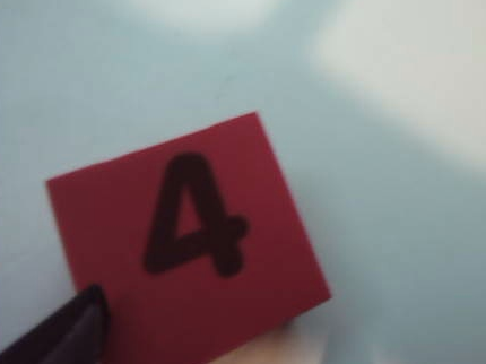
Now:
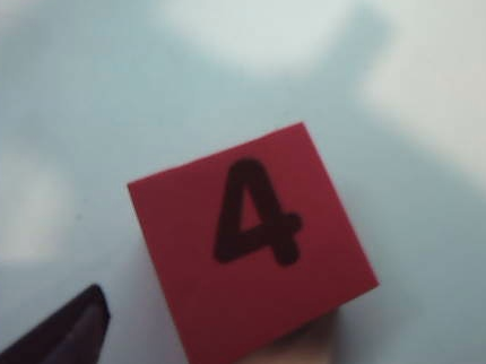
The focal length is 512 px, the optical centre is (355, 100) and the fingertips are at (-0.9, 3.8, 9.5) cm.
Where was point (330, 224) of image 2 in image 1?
[280, 225]
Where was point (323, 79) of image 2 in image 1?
[271, 48]
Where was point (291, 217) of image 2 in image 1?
[235, 221]
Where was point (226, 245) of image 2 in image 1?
[159, 255]
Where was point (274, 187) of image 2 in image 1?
[215, 184]
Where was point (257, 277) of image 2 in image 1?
[194, 290]
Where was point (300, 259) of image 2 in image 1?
[243, 269]
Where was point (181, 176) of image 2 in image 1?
[109, 173]
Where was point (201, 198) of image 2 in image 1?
[131, 199]
